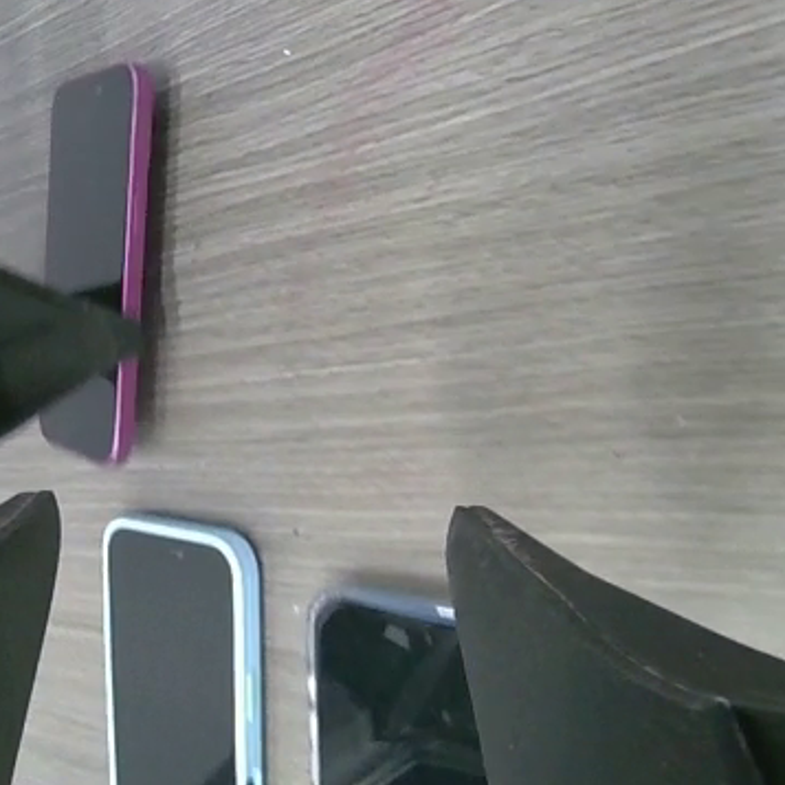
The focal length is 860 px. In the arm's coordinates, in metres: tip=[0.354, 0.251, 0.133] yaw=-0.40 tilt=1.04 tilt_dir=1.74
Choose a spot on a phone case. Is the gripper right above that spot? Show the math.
Phone case: at (225, 539)
Spot straight below the gripper: (540, 474)
Gap right in the picture ≈ -0.108 m
Gap up in the picture ≈ -0.032 m
Picture right, in the arm's axes = (cos(yaw), sin(yaw)) = (cos(-0.40), sin(-0.40)) = (0.921, -0.389)
Picture up, in the arm's axes = (-sin(yaw), cos(yaw)) = (0.389, 0.921)
Move = gap right · picture right + gap up · picture up = -0.108 · (0.921, -0.389) + (-0.032) · (0.389, 0.921) = (-0.112, 0.013) m
New position = tip + move = (0.354, 0.251) + (-0.112, 0.013) = (0.242, 0.264) m
Length of the move = √((-0.112)² + 0.013²) = 0.113 m
Lined up (within 0.02 m)? 0.113 ≥ 0.02, so no
